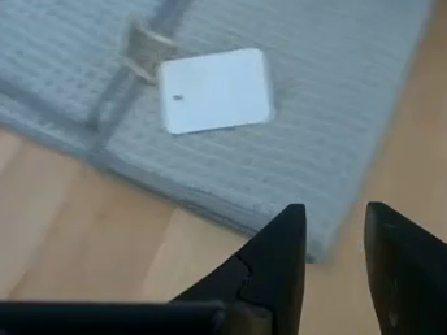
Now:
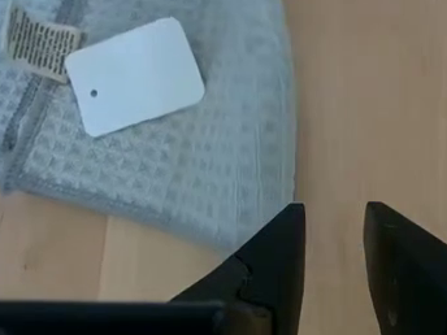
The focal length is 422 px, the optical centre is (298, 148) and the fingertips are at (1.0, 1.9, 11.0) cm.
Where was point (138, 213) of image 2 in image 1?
[200, 196]
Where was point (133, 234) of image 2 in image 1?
[193, 220]
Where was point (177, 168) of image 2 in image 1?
[240, 167]
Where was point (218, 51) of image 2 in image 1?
[296, 87]
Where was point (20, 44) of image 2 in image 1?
[130, 48]
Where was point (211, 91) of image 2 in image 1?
[281, 116]
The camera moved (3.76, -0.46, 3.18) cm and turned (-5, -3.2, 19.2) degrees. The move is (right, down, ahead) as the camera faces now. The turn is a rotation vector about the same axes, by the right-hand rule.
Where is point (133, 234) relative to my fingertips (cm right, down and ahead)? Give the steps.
Same point in image 1: (193, 220)
Lens distortion: small
With the camera's turn undone = (193, 220) rotated by (5, 3.2, -19.2) degrees = (241, 208)
Shift in x = 241 - 133 = 108 px
Pixels from centre = 241 - 298 = -57 px
Depth = (focal length * move right - pixels from centre * move ahead) / shift = (422 * 3.76 - (-57) * 3.18) / 108 = (1586.72 - (-181.26)) / 108 = 1767.98 / 108 = 16.4 cm
Right of the camera = (x - centre x) * depth / focal length = (133 - 298) * 16.4 / 422 = -6.4 cm
Down from the camera = (y - centre y) * depth / focal length = (234 - 148) * 16.4 / 422 = 3.3 cm
From the fingertips = (right, down, depth) - fingertips = (-6.4, 3.3, 16.4) - (1.0, 1.9, 11.0) = (-7.4, 1.4, 5.4) cm
Would the fingertips close on that exact spot? no
